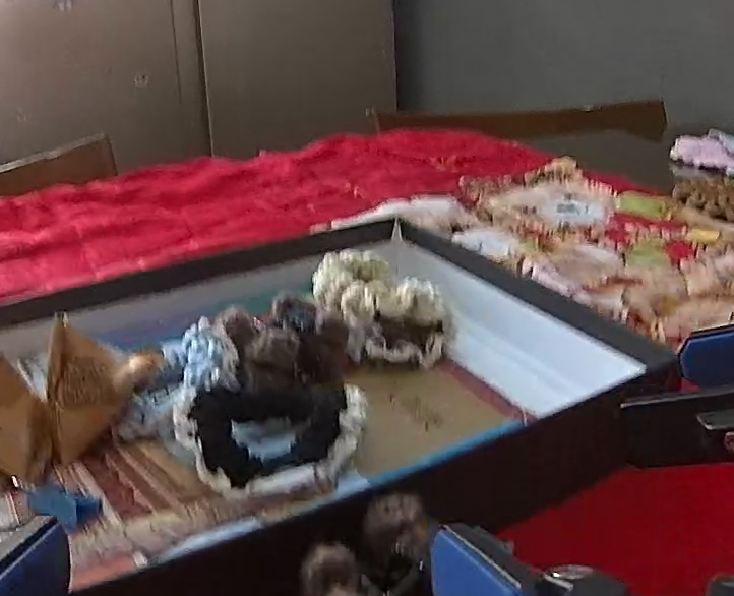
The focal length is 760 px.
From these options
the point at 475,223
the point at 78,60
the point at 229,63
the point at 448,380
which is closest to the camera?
the point at 448,380

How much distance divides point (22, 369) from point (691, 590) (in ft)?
1.025

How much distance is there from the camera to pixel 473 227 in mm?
554

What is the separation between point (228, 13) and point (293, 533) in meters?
1.454

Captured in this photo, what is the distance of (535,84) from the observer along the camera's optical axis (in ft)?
4.706

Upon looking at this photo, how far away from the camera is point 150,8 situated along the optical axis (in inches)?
54.86

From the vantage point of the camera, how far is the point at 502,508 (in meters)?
0.251

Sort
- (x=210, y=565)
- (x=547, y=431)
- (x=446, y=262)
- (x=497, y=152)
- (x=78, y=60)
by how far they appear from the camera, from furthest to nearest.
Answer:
(x=78, y=60)
(x=497, y=152)
(x=446, y=262)
(x=547, y=431)
(x=210, y=565)

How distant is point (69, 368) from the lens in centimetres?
27.5

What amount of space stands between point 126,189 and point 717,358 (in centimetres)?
54.4

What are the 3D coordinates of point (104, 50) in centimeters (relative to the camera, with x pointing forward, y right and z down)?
(137.6, -50.4, -49.8)

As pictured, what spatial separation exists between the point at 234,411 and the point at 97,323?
5.05 inches

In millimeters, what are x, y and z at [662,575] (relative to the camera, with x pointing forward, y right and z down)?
(231, 103, 91)

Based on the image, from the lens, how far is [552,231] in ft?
1.788

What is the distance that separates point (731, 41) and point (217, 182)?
83.3 cm

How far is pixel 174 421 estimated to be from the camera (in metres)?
0.267

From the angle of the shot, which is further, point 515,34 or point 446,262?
point 515,34

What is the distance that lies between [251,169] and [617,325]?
455mm

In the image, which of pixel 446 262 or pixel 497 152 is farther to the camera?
pixel 497 152

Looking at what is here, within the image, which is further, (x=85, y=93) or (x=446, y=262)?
(x=85, y=93)

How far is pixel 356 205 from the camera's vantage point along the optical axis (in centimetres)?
59.1

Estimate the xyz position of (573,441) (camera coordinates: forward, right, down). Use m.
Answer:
(0.260, 0.075, 0.050)

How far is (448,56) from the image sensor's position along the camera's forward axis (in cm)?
162.7
